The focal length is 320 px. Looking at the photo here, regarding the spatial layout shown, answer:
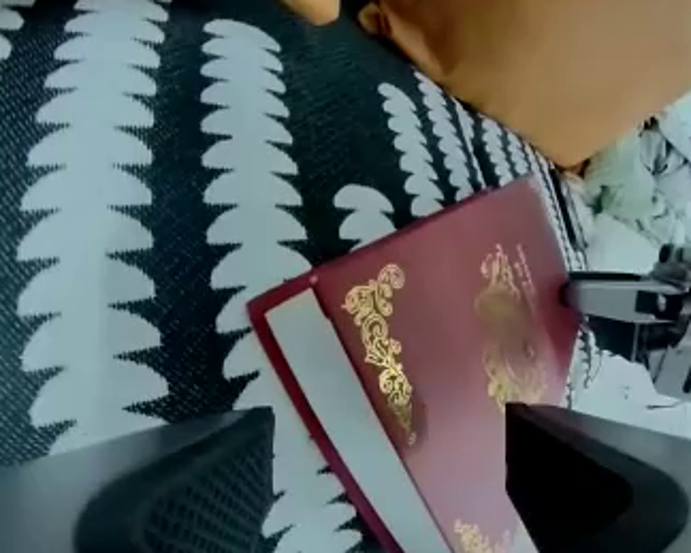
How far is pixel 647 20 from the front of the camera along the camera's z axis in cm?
19.3

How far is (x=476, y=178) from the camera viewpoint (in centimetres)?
30.0

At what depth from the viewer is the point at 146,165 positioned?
116mm

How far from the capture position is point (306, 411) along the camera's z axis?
0.423 feet

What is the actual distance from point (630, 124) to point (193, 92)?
2.085 ft

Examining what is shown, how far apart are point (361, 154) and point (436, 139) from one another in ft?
0.354

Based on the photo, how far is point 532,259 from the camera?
0.695ft

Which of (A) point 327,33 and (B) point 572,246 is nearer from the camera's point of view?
(A) point 327,33

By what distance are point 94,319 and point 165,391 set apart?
0.113 feet

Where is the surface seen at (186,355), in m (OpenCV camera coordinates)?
(-0.058, 0.029, 0.114)

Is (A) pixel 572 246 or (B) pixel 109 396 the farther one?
(A) pixel 572 246

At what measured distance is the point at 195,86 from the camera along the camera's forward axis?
0.133 m

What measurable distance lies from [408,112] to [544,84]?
0.704 ft

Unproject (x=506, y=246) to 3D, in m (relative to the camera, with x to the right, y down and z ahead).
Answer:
(0.102, -0.018, 0.188)

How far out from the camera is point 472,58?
10.53 inches

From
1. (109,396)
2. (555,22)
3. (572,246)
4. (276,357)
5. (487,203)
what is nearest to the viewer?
(109,396)

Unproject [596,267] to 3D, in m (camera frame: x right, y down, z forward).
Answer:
(0.484, -0.011, 0.516)

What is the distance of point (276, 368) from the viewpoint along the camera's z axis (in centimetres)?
12.8

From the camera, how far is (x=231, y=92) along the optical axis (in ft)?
0.473

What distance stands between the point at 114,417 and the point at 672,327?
0.363 metres

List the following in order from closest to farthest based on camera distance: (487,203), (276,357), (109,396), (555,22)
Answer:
(109,396) < (276,357) < (487,203) < (555,22)

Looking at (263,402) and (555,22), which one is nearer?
(263,402)
